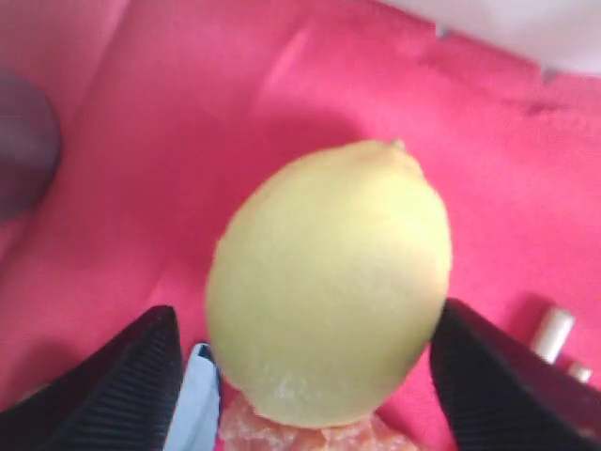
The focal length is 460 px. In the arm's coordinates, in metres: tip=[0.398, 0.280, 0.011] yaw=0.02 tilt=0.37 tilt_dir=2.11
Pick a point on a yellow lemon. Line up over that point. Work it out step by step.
Yellow lemon: pixel (329, 283)
Spot straight below the gripper: (305, 337)
Error right in the image: about 0.008 m
Error up in the image: about 0.019 m
Image right, in the arm's axes = (cos(yaw), sin(yaw)) = (cos(0.02), sin(0.02)) = (1.000, 0.020)
Image up, in the arm's axes = (-sin(yaw), cos(yaw)) = (-0.020, 1.000)
Move = error right * image right + error up * image up = 0.008 * (1.000, 0.020) + 0.019 * (-0.020, 1.000) = (0.008, 0.019) m
Goal = tip + move = (0.398, 0.280) + (0.008, 0.019) = (0.406, 0.299) m
Length of the move = sqrt(0.008^2 + 0.019^2) = 0.021 m
Already lined up (within 0.02 m)? 0.021 >= 0.02, so no
